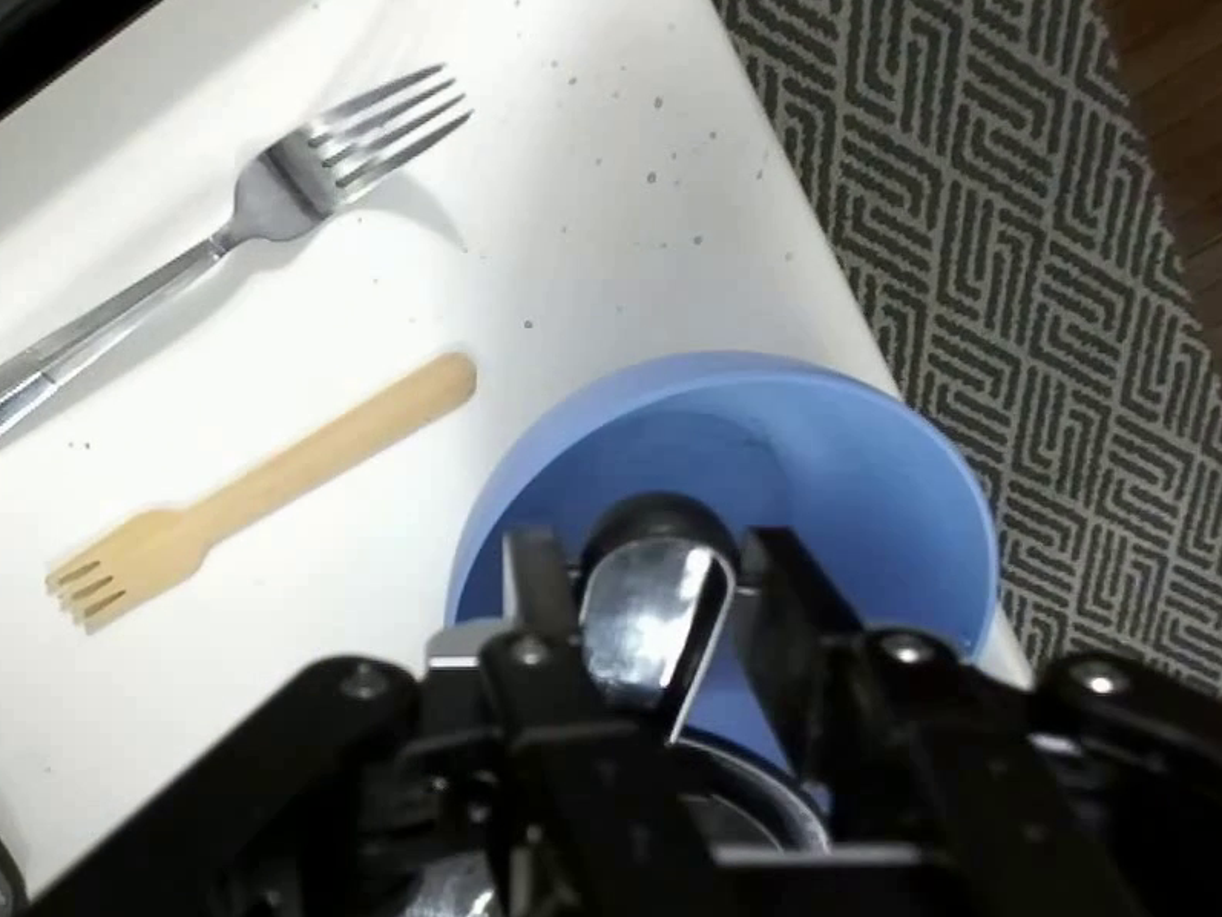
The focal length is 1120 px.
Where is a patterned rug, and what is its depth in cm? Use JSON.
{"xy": [916, 28], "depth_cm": 125.3}
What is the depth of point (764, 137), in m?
0.341
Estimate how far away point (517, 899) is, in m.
0.109
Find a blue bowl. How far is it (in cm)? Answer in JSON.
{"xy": [745, 430], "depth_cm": 37.6}
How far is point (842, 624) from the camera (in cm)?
13.5
